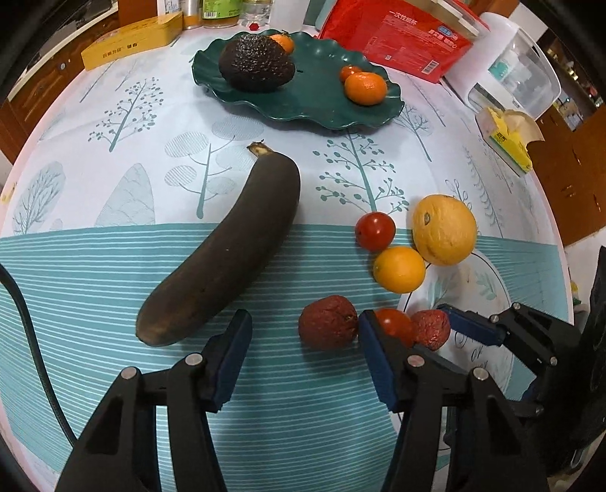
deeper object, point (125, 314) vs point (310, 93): point (310, 93)
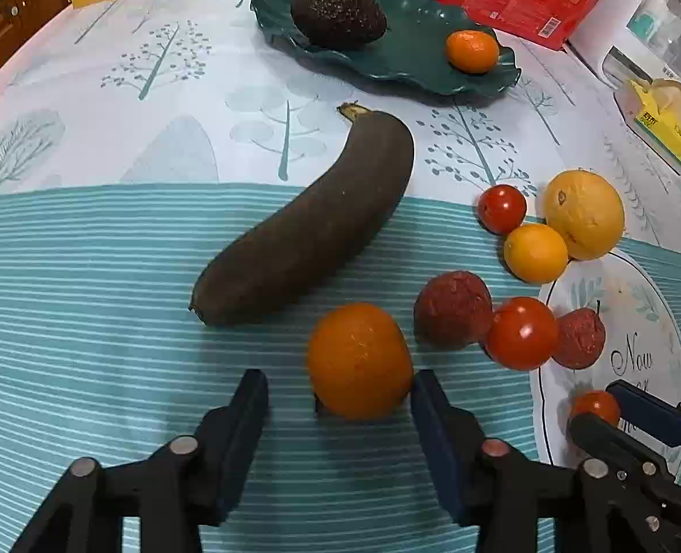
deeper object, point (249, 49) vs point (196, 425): point (249, 49)
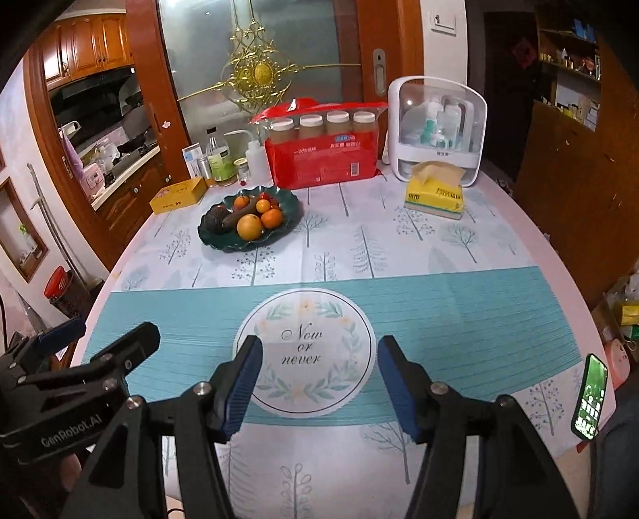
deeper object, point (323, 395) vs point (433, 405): point (323, 395)
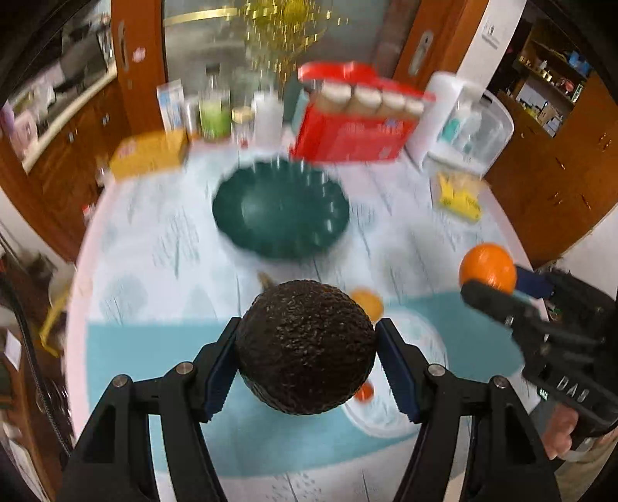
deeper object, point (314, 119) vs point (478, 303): point (314, 119)
